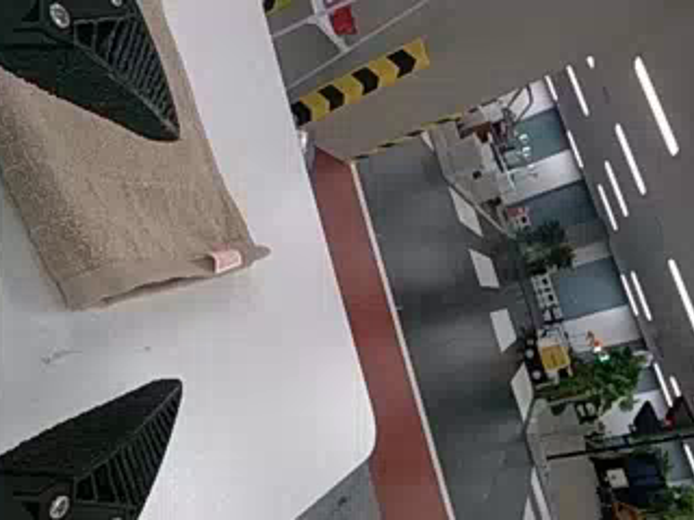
- Say which is more distant from the camera: point (543,144) or point (467,384). Reply in plain English.
- Between point (467,384) and point (543,144), the one that lies farther from the camera is point (543,144).
- camera to point (241,185) distance pls
Round it. Reply in plain English.
- The image puts point (241,185) at a depth of 43 cm.
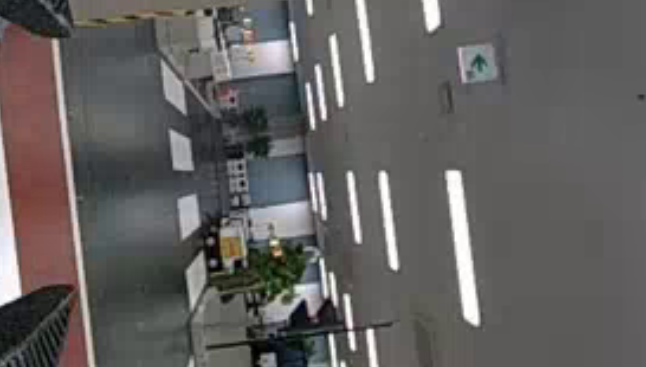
- Say which is more distant from the camera: point (24,254) or point (270,76). Reply in plain English.
- Between point (270,76) and point (24,254), the one that lies farther from the camera is point (270,76).
- camera to point (252,48) distance pls
Round it. Reply in plain English.
- The image puts point (252,48) at a depth of 1050 cm.
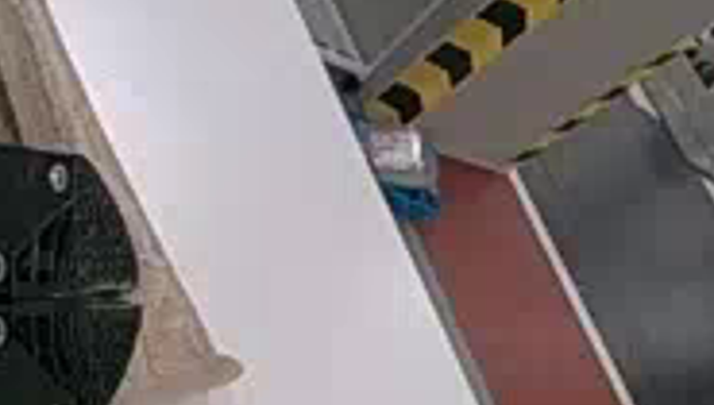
- Say which is more distant from the camera: point (534,310) or point (252,248). Reply in plain English.
- Between point (252,248) and point (534,310), the one that lies farther from the camera is point (534,310).
- camera to point (650,318) distance pls
Round it. Reply in plain English.
- The image puts point (650,318) at a depth of 362 cm.
